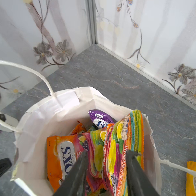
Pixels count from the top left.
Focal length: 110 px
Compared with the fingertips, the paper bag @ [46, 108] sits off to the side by 11 cm left.
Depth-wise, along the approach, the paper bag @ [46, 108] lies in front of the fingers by 12 cm.
